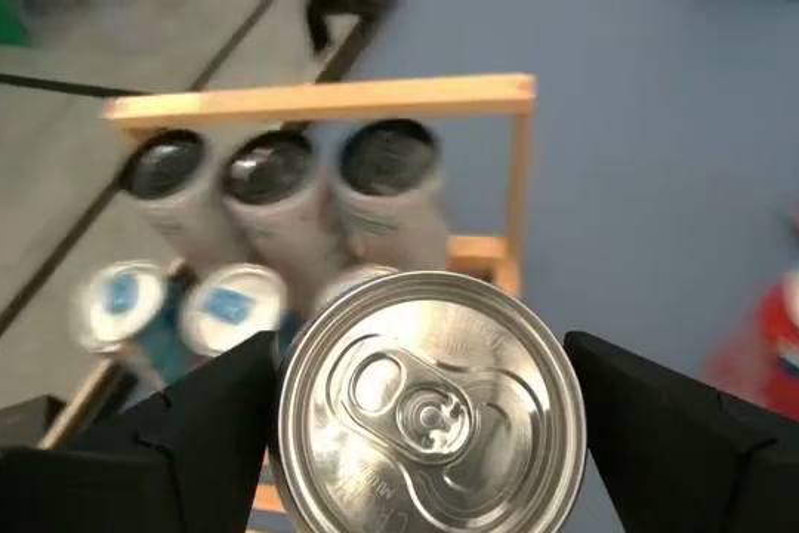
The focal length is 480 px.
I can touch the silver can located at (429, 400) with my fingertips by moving 0.0 in to the right, 0.1 in down and 0.5 in back.
